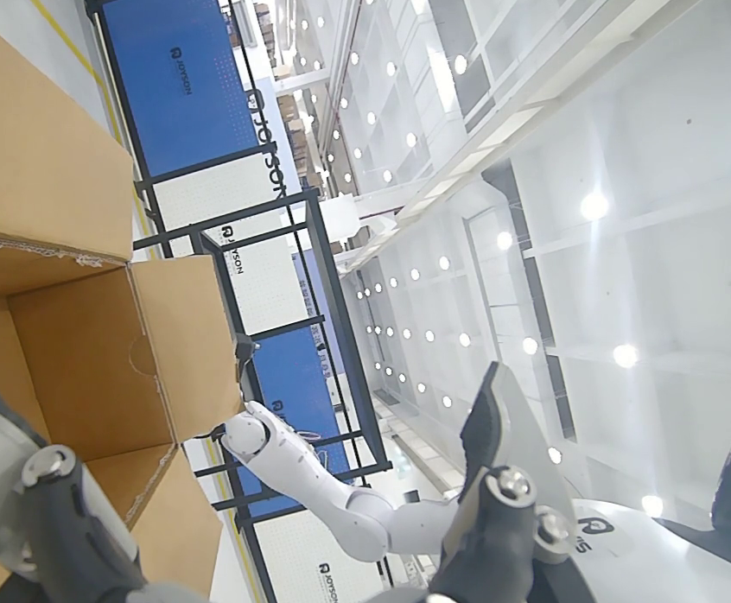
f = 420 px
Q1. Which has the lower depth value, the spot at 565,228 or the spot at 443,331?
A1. the spot at 565,228

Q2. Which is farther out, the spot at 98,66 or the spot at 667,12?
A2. the spot at 667,12

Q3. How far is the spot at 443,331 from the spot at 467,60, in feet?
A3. around 11.9 ft

